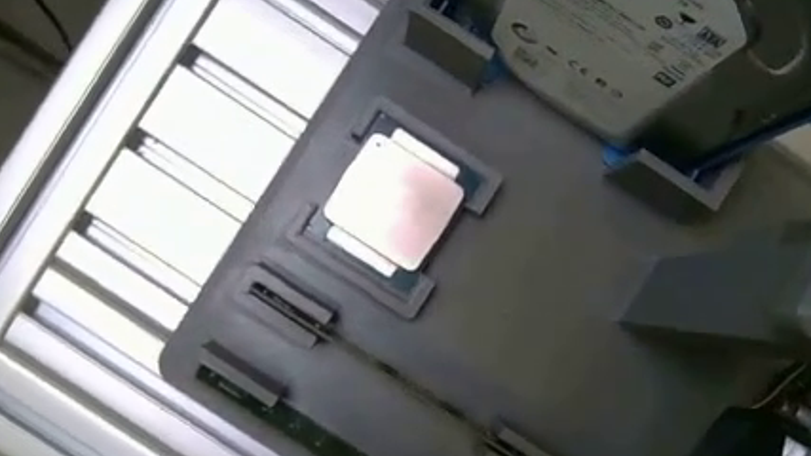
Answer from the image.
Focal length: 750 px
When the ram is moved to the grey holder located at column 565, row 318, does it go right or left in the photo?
right
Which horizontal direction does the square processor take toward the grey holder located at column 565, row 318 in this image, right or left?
right
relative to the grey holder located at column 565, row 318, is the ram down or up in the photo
down
